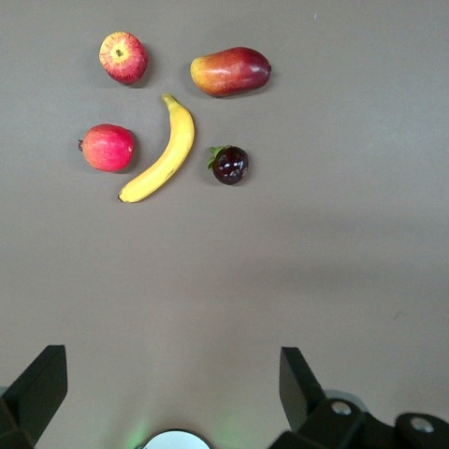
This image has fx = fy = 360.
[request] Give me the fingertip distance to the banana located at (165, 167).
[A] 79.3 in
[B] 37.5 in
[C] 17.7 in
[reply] [C] 17.7 in
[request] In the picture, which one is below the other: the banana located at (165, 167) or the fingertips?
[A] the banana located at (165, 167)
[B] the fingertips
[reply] [B] the fingertips
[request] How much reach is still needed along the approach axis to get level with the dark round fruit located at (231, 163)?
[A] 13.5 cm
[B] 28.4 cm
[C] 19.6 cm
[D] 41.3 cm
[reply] [D] 41.3 cm
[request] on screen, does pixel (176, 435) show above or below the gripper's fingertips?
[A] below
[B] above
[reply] [A] below
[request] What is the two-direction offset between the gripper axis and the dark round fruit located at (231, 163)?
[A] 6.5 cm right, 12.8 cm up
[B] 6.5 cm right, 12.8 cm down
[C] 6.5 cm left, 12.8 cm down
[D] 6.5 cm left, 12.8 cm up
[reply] [A] 6.5 cm right, 12.8 cm up
